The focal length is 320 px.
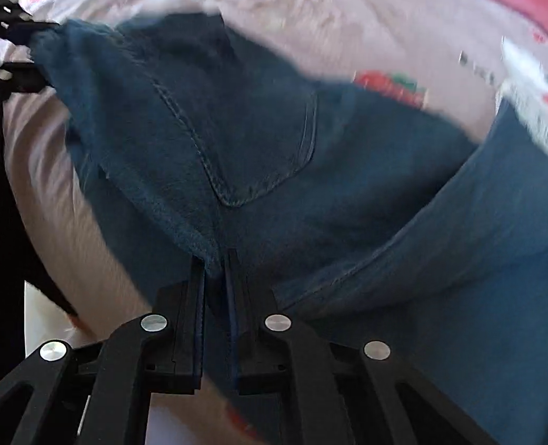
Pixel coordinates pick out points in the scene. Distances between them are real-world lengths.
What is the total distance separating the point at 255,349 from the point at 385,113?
152mm

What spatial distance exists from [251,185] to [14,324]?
273mm

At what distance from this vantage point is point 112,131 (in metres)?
0.126

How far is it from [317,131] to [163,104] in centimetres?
8.0

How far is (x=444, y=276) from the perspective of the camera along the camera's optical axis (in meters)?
0.149

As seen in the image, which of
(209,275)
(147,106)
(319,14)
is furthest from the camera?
(319,14)

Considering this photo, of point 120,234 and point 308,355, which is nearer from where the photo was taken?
point 308,355

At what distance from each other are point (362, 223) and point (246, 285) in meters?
0.076

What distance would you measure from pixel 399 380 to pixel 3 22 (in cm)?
26.4

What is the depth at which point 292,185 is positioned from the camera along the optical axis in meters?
0.154

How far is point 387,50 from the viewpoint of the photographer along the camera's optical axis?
0.914 ft

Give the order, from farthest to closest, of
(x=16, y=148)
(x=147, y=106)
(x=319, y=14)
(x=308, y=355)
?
(x=319, y=14), (x=16, y=148), (x=147, y=106), (x=308, y=355)

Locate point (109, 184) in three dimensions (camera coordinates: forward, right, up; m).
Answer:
(0.154, -0.086, 0.019)

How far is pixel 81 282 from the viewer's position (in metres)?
0.177

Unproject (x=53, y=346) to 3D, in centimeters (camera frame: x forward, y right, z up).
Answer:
(6.1, -5.1, -3.2)

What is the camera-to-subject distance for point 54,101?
0.691ft

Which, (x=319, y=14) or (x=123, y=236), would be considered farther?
(x=319, y=14)

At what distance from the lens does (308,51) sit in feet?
0.870

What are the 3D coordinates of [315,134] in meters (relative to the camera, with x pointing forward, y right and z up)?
(0.165, 0.023, 0.045)

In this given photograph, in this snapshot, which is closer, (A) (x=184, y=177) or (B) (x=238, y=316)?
(B) (x=238, y=316)

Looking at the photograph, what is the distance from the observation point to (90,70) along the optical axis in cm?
12.8

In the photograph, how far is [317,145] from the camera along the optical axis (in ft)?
0.533

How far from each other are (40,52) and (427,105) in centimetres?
28.4
